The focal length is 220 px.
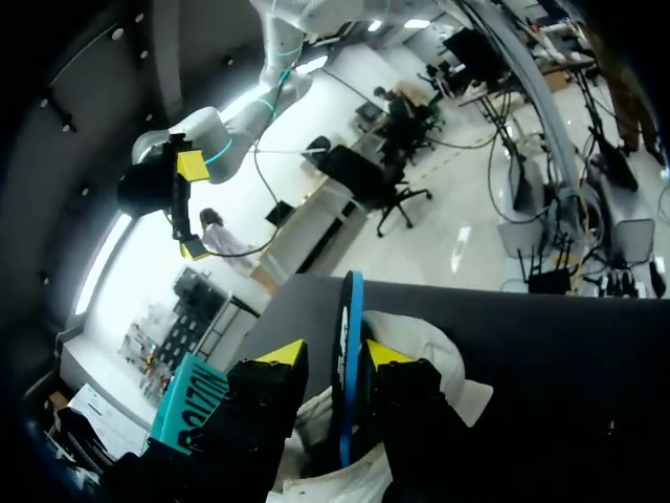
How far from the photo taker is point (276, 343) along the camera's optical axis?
48.6 centimetres

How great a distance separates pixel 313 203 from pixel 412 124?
6.637 feet

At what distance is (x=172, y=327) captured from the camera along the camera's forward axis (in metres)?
2.003

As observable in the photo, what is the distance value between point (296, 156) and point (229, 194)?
1.141m

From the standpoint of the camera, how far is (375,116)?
3.473m

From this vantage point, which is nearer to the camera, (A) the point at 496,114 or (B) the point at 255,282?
(A) the point at 496,114

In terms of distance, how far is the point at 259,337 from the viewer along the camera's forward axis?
0.605 meters

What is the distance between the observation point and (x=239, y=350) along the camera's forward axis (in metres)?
0.663

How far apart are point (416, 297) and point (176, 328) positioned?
276.3cm

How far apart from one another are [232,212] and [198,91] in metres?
1.966

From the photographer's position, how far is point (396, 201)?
6.569ft

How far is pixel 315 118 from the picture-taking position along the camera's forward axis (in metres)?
3.145

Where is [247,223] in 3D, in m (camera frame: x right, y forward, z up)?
(-1.138, 2.679, 0.433)

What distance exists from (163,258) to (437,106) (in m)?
5.542

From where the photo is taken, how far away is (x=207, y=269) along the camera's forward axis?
8.048 ft

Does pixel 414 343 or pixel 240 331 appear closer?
pixel 414 343

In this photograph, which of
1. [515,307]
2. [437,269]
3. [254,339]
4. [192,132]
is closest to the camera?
[515,307]

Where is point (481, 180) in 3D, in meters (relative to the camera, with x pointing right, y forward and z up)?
(1.190, 1.452, 0.627)

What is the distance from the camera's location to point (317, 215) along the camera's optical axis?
10.454ft

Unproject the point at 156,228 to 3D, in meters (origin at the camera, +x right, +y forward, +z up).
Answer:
(-2.307, 2.143, 0.364)

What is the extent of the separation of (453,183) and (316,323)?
1.913 m

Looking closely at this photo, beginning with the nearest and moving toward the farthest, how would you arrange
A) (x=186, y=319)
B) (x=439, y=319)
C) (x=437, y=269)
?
(x=439, y=319), (x=437, y=269), (x=186, y=319)

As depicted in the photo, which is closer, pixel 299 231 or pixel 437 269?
pixel 437 269
